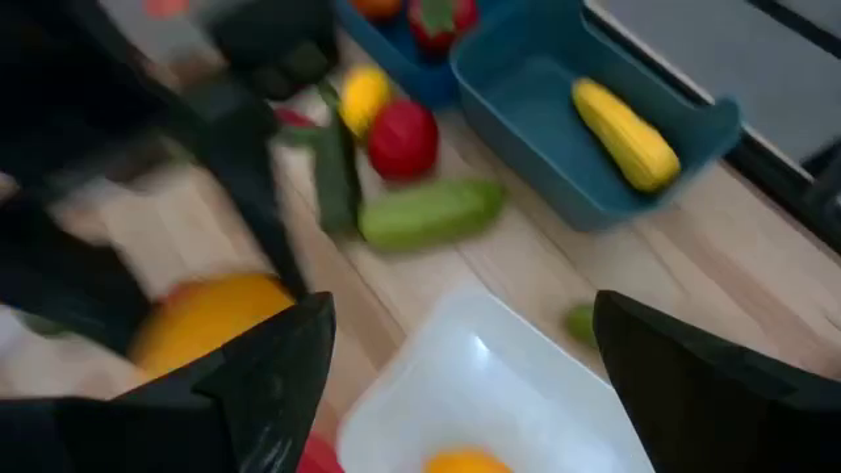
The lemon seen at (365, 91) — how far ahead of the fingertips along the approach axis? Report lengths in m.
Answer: It's 0.311 meters.
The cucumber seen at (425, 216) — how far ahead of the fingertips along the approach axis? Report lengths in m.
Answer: It's 0.233 meters.
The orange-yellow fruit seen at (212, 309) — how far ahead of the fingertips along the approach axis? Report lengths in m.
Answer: It's 0.040 meters.
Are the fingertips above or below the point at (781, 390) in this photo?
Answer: The fingertips appear above the point at (781, 390) in the photo.
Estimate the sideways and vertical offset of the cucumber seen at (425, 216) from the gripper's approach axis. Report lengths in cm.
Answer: In the tool frame, pointing the fingers straight at the cucumber seen at (425, 216) calls for a shift of 1.3 centimeters to the left and 4.8 centimeters down.
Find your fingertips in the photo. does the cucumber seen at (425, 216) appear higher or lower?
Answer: In the photo, the cucumber seen at (425, 216) appears higher than the fingertips.
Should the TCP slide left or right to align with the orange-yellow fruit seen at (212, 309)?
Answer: Hmm, left.
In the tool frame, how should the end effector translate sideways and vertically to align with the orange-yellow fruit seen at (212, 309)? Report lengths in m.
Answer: The in-plane displacement from the gripper axis to the orange-yellow fruit seen at (212, 309) amounts to 0.089 meters to the left and 0.022 meters down.
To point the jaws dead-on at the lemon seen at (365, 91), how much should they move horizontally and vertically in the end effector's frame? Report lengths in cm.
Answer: The sideways and vertical offset from the gripper's axis to the lemon seen at (365, 91) is 6.6 centimeters to the left and 4.5 centimeters up.
